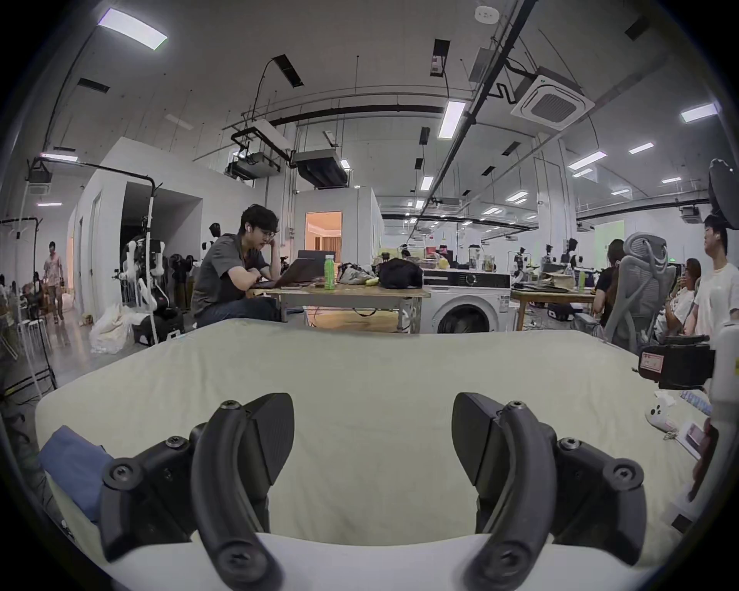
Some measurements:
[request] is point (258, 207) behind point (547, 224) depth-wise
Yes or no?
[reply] No.
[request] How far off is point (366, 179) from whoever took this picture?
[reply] Around 7.32 metres.
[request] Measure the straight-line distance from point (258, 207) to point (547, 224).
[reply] Around 6.91 metres.
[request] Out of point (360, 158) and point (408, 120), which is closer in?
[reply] Point (408, 120).
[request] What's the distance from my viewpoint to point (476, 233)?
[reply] Around 7.28 metres.
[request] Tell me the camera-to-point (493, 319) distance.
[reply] Around 1.23 metres.
